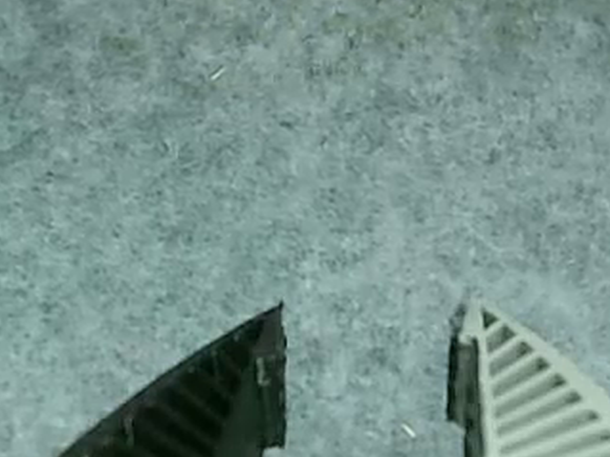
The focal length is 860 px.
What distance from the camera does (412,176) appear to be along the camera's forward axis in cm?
15.5

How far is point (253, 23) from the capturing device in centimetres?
15.8

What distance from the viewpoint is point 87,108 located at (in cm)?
15.8

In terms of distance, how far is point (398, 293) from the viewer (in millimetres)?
153

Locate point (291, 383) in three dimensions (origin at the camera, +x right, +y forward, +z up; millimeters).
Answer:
(-2, 153, -27)

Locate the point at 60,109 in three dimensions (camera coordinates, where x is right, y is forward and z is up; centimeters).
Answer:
(-4.5, 15.9, 2.2)

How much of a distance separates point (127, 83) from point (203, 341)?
0.05 m

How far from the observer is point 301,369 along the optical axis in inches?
6.03

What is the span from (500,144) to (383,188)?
0.02 metres

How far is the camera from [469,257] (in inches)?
6.02

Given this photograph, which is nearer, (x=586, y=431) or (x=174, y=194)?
(x=586, y=431)

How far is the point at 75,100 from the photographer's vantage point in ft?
0.52

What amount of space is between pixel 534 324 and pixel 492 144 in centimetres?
3.3

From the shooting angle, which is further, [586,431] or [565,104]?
[565,104]

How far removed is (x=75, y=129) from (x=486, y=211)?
0.08m

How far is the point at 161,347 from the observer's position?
6.09 inches

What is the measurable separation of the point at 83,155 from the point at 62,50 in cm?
2.0

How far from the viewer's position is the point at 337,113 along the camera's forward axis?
0.16 m

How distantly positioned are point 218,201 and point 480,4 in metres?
0.06

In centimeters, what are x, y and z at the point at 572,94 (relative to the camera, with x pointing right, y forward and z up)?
(4.9, 15.5, 2.4)
